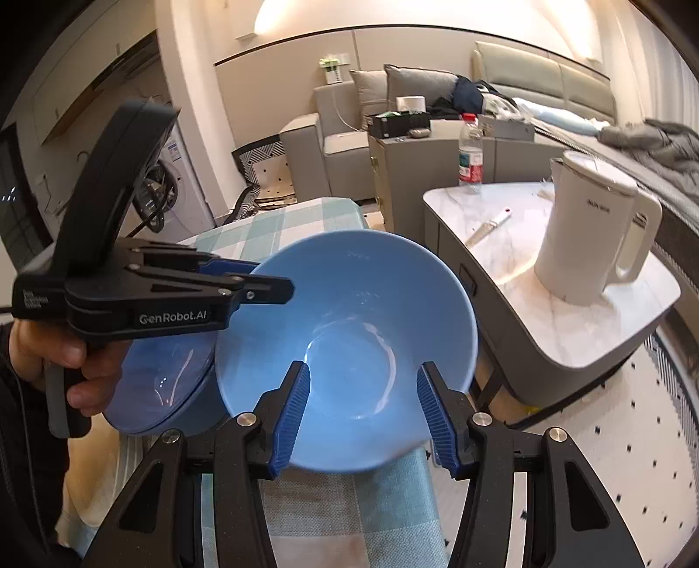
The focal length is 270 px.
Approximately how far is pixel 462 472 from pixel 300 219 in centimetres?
48.2

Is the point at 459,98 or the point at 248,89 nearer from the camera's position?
the point at 459,98

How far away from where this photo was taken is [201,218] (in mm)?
1506

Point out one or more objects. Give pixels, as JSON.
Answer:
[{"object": "darker bowl", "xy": [162, 385]}]

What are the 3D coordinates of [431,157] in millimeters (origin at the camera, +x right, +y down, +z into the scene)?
(204, -424, 687)

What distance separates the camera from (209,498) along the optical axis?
0.159 metres

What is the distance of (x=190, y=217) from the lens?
1478 millimetres

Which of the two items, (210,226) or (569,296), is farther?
(210,226)

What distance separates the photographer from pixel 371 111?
4.588 ft

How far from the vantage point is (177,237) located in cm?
154.7

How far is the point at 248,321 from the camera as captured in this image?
0.187 metres

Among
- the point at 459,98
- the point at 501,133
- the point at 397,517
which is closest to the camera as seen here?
the point at 397,517

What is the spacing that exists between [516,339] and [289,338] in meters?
0.350

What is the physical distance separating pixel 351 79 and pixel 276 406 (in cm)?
207.0

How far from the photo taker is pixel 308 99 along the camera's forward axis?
4.949ft

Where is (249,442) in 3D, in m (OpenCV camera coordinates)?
(-0.034, 0.042, 0.068)

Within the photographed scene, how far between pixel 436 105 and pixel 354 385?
158.5cm

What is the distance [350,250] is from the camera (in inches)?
8.54
